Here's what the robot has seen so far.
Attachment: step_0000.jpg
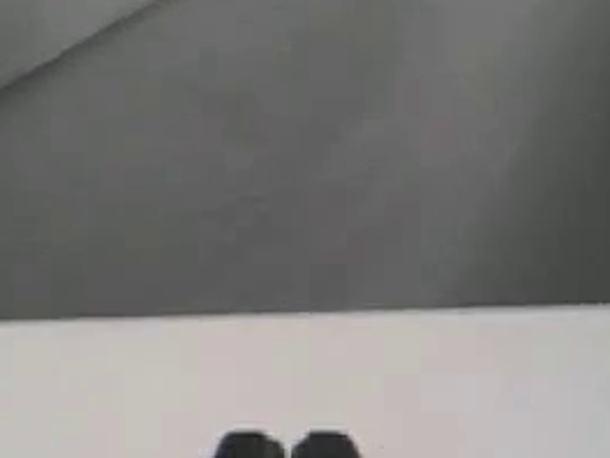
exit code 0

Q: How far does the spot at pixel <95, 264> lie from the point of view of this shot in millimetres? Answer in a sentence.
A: Along the camera's viewing axis, the spot at pixel <95, 264> is 1164 millimetres out.
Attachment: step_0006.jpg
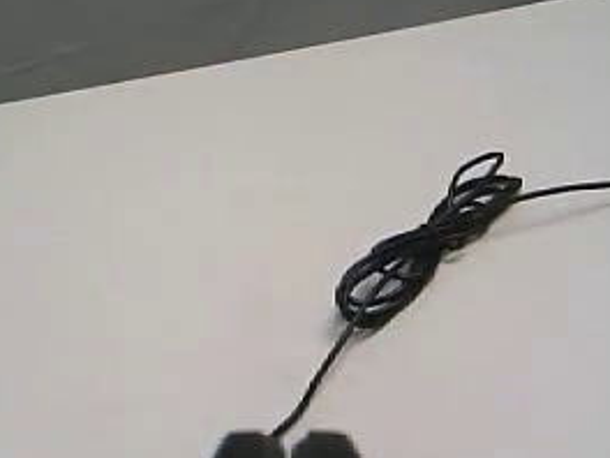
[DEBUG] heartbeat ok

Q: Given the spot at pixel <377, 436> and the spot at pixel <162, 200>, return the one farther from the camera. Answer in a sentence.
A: Of the pair the spot at pixel <377, 436> and the spot at pixel <162, 200>, the one farther out is the spot at pixel <162, 200>.
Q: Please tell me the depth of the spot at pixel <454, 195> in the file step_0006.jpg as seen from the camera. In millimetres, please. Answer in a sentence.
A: The camera's distance to the spot at pixel <454, 195> in the file step_0006.jpg comes out to 481 millimetres.
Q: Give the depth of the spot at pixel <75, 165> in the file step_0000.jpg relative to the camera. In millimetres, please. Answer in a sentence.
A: The spot at pixel <75, 165> in the file step_0000.jpg lies at roughly 1114 millimetres from the camera.
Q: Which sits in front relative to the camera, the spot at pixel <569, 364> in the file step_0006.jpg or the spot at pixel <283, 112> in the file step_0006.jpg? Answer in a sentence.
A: Checking the spot at pixel <569, 364> in the file step_0006.jpg against the spot at pixel <283, 112> in the file step_0006.jpg, the one with less depth is the spot at pixel <569, 364> in the file step_0006.jpg.
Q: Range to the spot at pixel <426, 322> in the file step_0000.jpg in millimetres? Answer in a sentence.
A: The camera's distance to the spot at pixel <426, 322> in the file step_0000.jpg comes out to 683 millimetres.
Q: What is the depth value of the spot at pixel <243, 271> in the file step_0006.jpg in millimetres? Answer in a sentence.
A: The depth of the spot at pixel <243, 271> in the file step_0006.jpg is 482 millimetres.
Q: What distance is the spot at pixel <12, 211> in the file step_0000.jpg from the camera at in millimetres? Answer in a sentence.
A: The estimated depth of the spot at pixel <12, 211> in the file step_0000.jpg from the camera is 1138 millimetres.
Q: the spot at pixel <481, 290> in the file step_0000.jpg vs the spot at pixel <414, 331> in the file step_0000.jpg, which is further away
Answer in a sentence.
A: Comparing the spot at pixel <414, 331> in the file step_0000.jpg and the spot at pixel <481, 290> in the file step_0000.jpg, the more distant object is the spot at pixel <481, 290> in the file step_0000.jpg.
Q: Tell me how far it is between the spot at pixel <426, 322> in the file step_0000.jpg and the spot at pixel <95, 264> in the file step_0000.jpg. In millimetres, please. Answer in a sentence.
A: The distance separating the spot at pixel <426, 322> in the file step_0000.jpg and the spot at pixel <95, 264> in the file step_0000.jpg is roughly 560 millimetres.
